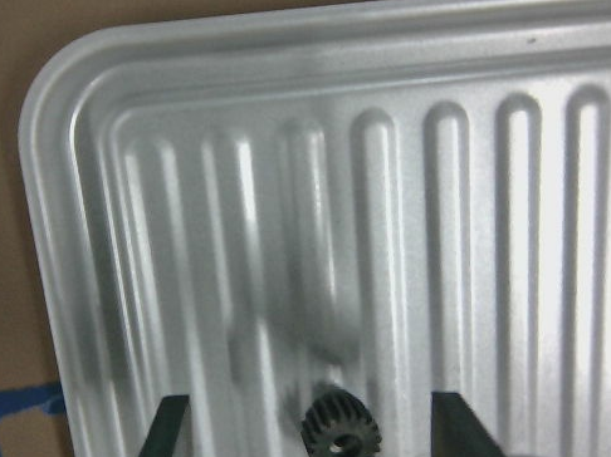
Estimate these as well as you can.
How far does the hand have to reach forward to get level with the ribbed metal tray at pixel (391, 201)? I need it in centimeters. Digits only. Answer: 1.2
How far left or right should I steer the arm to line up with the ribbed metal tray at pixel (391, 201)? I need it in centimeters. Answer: right 2.4
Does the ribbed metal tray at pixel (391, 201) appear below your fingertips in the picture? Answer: no
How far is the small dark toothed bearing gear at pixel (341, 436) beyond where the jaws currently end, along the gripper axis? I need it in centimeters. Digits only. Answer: 0.8
